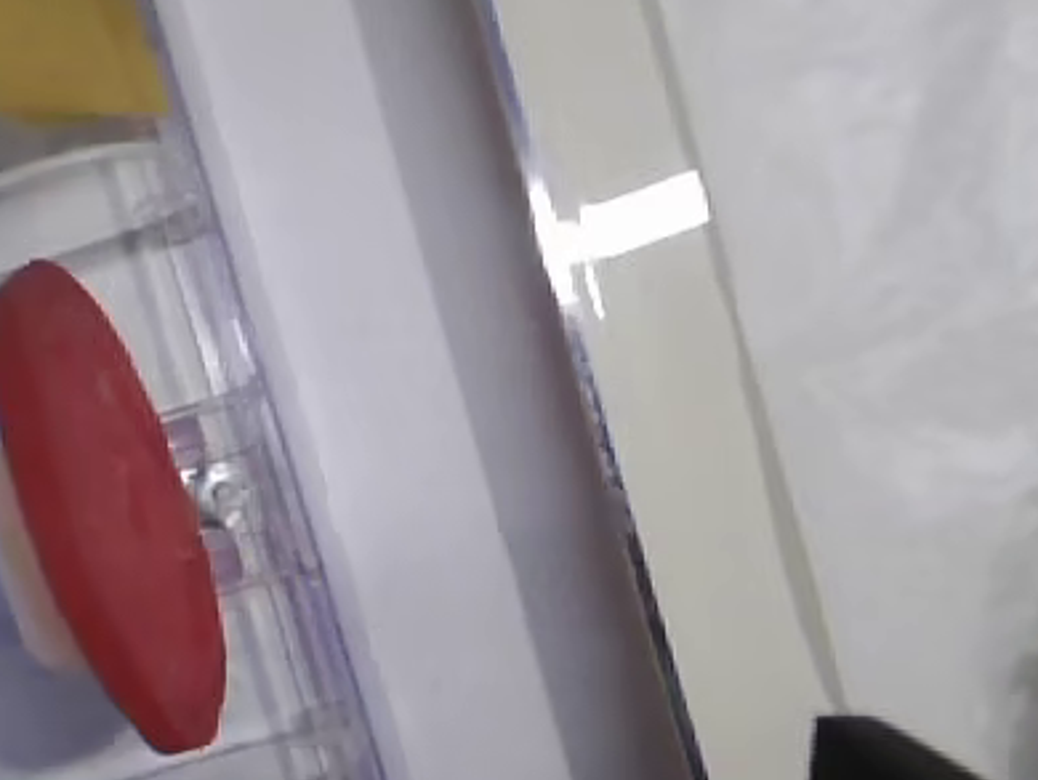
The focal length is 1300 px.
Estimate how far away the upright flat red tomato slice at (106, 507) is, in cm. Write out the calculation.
Physical span ≈ 8.1 cm
Edge pixels: (13, 273), (203, 747)
Span in pixels = √((203 - 13)² + (747 - 273)²) = 511 px
Distance from the camera = focal length · physical span / span in pixels = 1300 · 8.1 / 511 = 20.6 cm
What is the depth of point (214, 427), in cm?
26.3
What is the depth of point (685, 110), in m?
0.247
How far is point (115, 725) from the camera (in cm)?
27.0
